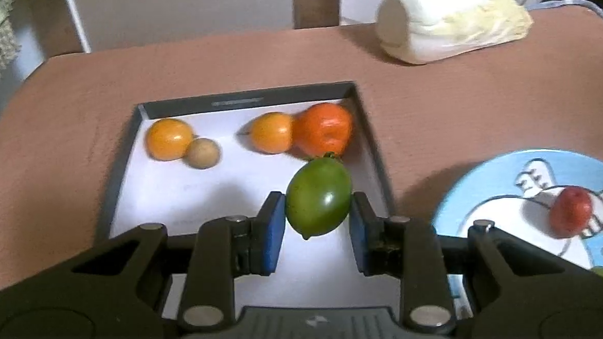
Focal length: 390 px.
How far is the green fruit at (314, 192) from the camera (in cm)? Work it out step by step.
True span ≈ 2.7 cm
Edges: (299, 170), (338, 225)
Span in pixels = sqrt((338 - 299)^2 + (225 - 170)^2) = 67 px
Depth = focal length * true span / span in pixels = 390 * 2.7 / 67 = 15.7 cm
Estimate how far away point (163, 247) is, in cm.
8.8
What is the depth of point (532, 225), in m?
0.226
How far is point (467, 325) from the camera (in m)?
0.056
